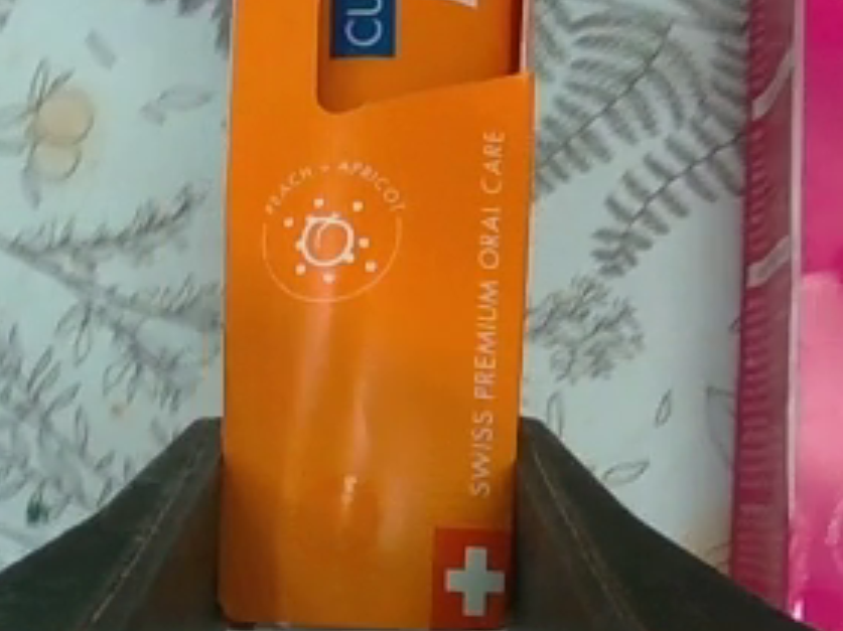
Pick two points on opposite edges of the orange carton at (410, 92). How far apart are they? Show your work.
True size: about 3.4 cm
Opposite edges: (235, 87), (531, 96)
Apparent size = sqrt((531 - 235)^2 + (96 - 87)^2) = 296 px
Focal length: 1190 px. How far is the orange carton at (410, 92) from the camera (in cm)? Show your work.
Depth = focal length * true size / apparent size = 1190 * 3.4 / 296 = 13.7 cm
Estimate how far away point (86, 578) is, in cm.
9.3
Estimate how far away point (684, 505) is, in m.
0.202
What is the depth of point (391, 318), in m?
0.133
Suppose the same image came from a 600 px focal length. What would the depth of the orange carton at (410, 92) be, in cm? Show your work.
Depth = focal length * true size / apparent size = 600 * 3.4 / 296 = 6.9 cm
